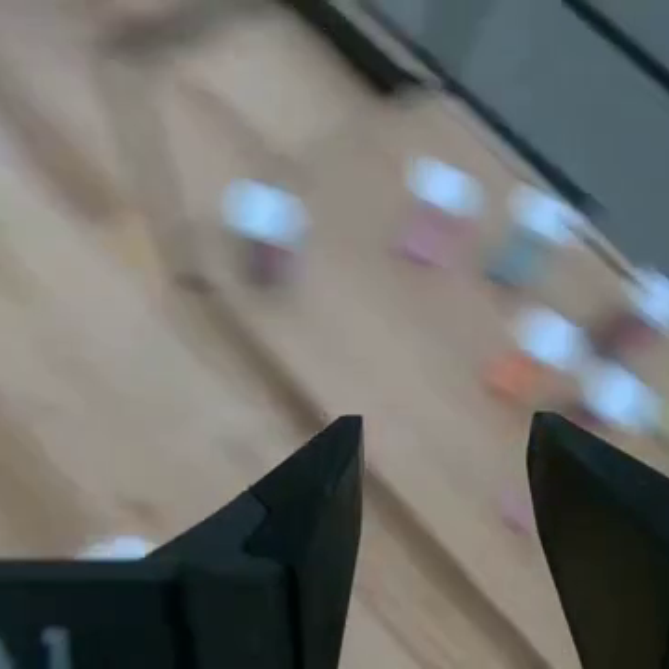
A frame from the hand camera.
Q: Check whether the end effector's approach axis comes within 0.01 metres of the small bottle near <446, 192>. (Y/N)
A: N
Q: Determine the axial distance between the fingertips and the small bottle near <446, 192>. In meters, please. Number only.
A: 0.292
